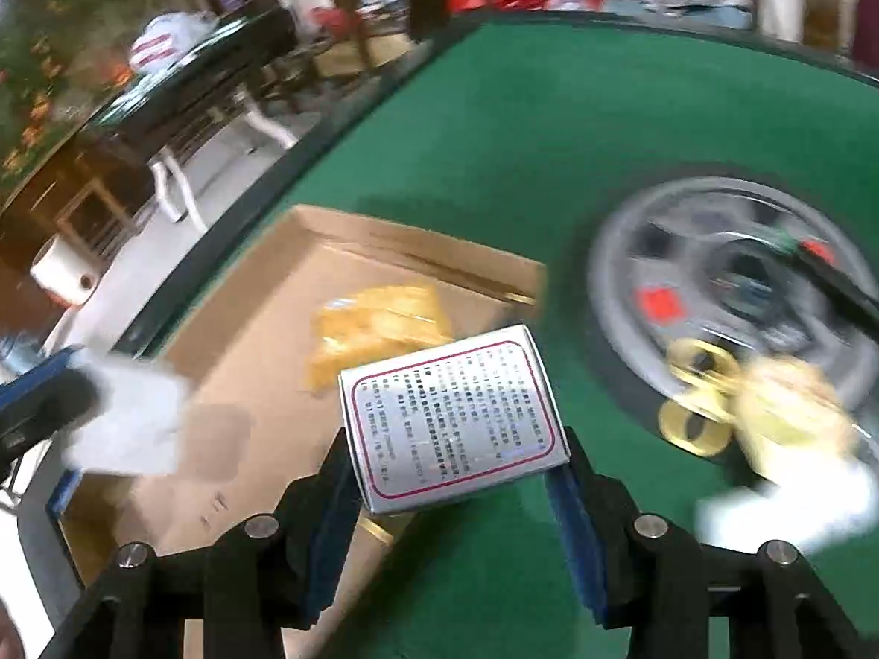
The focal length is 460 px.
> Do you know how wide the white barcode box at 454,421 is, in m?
About 0.049 m, judging by the image.
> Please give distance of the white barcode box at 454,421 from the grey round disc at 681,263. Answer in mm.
204 mm or so.
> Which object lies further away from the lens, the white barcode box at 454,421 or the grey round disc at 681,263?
The grey round disc, I'd say.
